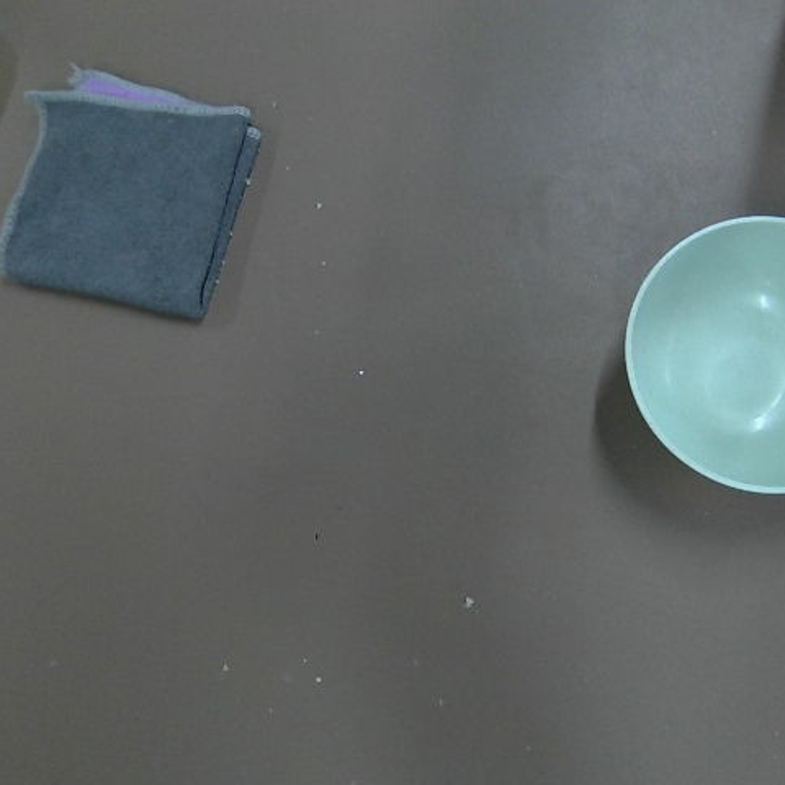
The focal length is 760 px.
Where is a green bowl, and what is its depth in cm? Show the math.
Position in the image: (769, 350)
Edges: (768, 218), (768, 493)
Span in pixels = 493 - 218 = 275 px
Actual span ≈ 13.4 cm
Depth = focal length * actual span / span in pixels = 760 * 13.4 / 275 = 37.0 cm
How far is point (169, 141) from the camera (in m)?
0.437
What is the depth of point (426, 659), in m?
0.398
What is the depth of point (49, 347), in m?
0.432
